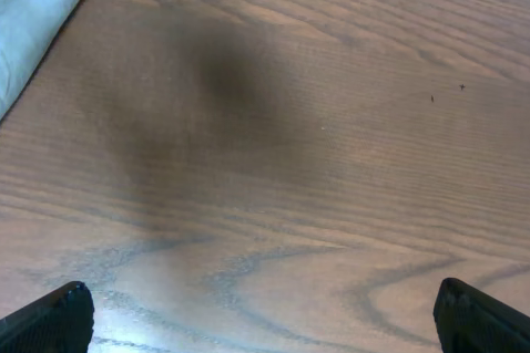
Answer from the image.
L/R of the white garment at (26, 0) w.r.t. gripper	Left.
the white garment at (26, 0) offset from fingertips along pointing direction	20.1 cm.
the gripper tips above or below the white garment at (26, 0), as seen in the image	Below.
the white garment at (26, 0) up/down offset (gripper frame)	7.0 cm up.
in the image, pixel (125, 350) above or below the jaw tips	Below.
